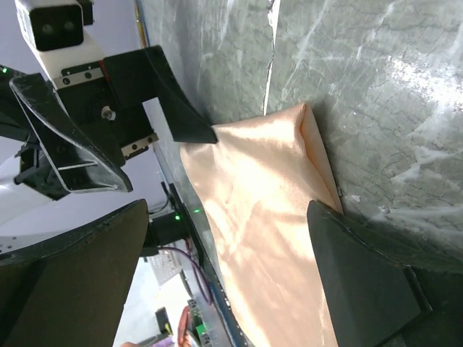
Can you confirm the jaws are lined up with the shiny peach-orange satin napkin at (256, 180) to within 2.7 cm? nope
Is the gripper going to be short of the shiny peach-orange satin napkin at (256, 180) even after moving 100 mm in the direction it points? nope
